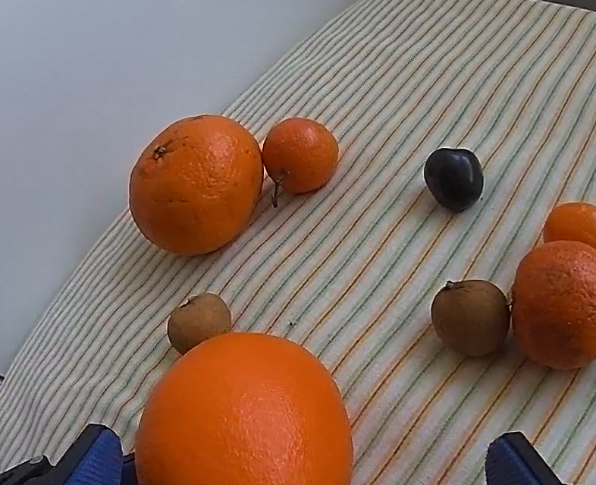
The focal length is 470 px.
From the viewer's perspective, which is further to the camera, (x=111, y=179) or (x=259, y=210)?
(x=111, y=179)

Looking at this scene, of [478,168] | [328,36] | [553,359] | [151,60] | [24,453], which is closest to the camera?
[553,359]

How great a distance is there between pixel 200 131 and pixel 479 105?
13.5cm

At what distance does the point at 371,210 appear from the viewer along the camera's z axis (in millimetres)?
202

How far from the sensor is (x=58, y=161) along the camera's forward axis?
26.8 centimetres

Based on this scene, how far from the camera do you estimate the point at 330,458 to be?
0.113 meters

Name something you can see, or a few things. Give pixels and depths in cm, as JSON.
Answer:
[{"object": "small mandarin", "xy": [299, 155], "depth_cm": 21.4}, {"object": "brown fruit", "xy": [470, 318], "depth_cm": 13.5}, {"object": "large orange", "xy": [242, 454], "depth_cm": 10.4}, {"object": "dark plum", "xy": [453, 178], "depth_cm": 17.6}]

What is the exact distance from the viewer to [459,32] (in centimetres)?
26.3

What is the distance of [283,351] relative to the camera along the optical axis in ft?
0.425

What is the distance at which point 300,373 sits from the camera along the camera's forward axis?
12.4 centimetres

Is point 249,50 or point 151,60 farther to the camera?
point 249,50

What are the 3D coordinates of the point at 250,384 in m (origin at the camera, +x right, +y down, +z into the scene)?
(-0.012, 0.036, 0.115)

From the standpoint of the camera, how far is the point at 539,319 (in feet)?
0.387

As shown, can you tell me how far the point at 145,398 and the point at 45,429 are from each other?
0.252 feet

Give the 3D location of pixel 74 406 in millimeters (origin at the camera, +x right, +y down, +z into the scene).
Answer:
(-115, 80, 207)

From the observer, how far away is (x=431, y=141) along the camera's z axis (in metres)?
0.214

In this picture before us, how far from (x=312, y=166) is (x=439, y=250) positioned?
73mm

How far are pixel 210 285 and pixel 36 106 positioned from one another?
0.530ft
